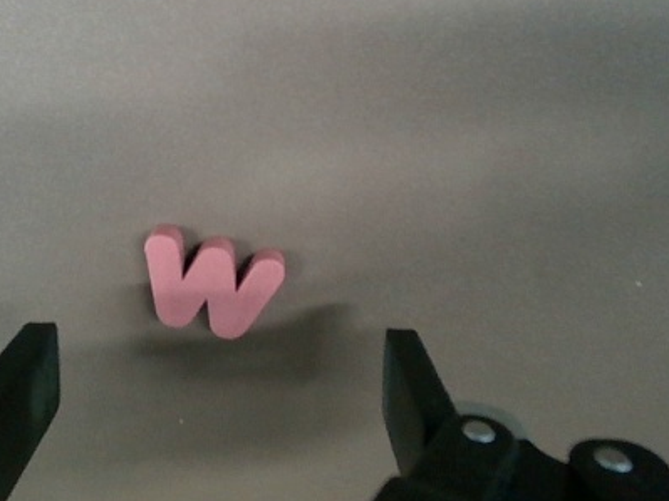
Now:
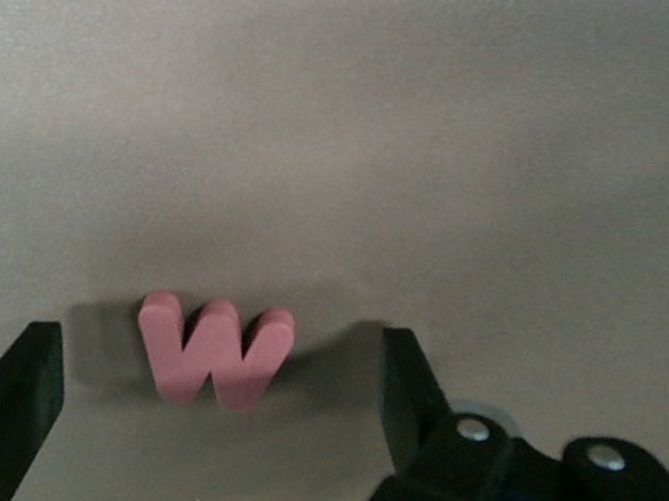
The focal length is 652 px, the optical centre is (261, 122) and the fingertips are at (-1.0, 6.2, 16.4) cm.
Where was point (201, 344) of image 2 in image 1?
[199, 275]
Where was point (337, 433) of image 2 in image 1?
[326, 383]
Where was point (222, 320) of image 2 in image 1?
[219, 255]
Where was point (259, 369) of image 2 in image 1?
[251, 299]
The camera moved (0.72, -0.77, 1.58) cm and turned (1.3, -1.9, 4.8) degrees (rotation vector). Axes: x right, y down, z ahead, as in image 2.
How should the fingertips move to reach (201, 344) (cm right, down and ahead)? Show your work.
In image 1: (199, 275)
Lens distortion: small
With the camera's turn undone = (199, 275) rotated by (-1.3, 1.9, -4.8) degrees = (234, 294)
Disparity in y = 294 - 344 = -50 px
Pixels from centre = 294 - 122 = 172 px
Depth = (focal length * move down - pixels from centre * move ahead) / disparity = (652 * (-0.77) - 172 * 1.58) / (-50) = (-502.04 - 271.76) / (-50) = -773.8 / (-50) = 15.5 cm
Right of the camera = (x - centre x) * depth / focal length = (201 - 261) * 15.5 / 652 = -1.4 cm
Down from the camera = (y - centre y) * depth / focal length = (344 - 122) * 15.5 / 652 = 5.3 cm
Offset = (right, down, depth) - fingertips = (-1.4, 5.3, 15.5) - (-1.0, 6.2, 16.4) = (-0.4, -0.9, -0.9) cm
Would closing now pinch that exact spot? maybe
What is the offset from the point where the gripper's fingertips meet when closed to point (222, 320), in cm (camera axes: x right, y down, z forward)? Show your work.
In image 1: (219, 255)
Lens distortion: small
With the camera's turn undone = (219, 255) rotated by (-1.3, 1.9, -4.8) degrees = (252, 272)
Disparity in y = 272 - 320 = -48 px
Pixels from centre = 272 - 122 = 150 px
Depth = (focal length * move down - pixels from centre * move ahead) / disparity = (652 * (-0.77) - 150 * 1.58) / (-48) = (-502.04 - 237) / (-48) = -739.04 / (-48) = 15.4 cm
Right of the camera = (x - centre x) * depth / focal length = (222 - 261) * 15.4 / 652 = -0.9 cm
Down from the camera = (y - centre y) * depth / focal length = (320 - 122) * 15.4 / 652 = 4.7 cm
Offset = (right, down, depth) - fingertips = (-0.9, 4.7, 15.4) - (-1.0, 6.2, 16.4) = (0.1, -1.5, -1.0) cm
Would closing now pinch that exact spot? maybe
